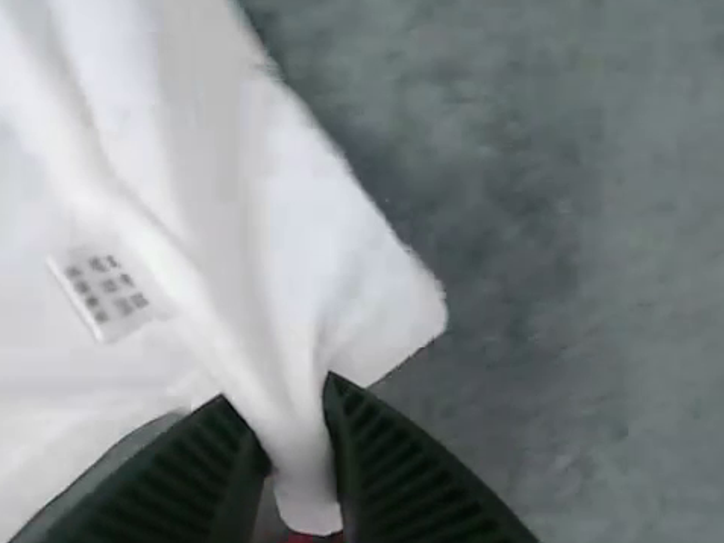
**Compute the depth of the surface at (436, 461) in camera coordinates. [inches] Round it. Answer in JSON.**
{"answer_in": 4}

**Tell me the distance from the camera to the surface at (550, 120). [inches] Round it. Answer in JSON.**
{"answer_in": 9}

**Find the distance between the surface at (565, 55) and the camera. [inches] Round it. Answer in JSON.**
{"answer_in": 9}

**Pick the nearer of the surface at (535, 72) and the surface at (439, 455). Answer in JSON.**
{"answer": "surface at (439, 455)"}

**How far back from the lens is the surface at (673, 484)? [inches] Round it. Answer in JSON.**
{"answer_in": 12}

**Estimate the true distance between the surface at (673, 484) and the surface at (439, 455). [inches] Round it. Answer in JSON.**
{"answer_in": 10}

**Where along the depth axis is the surface at (399, 32), counting from the camera? [inches] Round it. Answer in JSON.**
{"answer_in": 8}

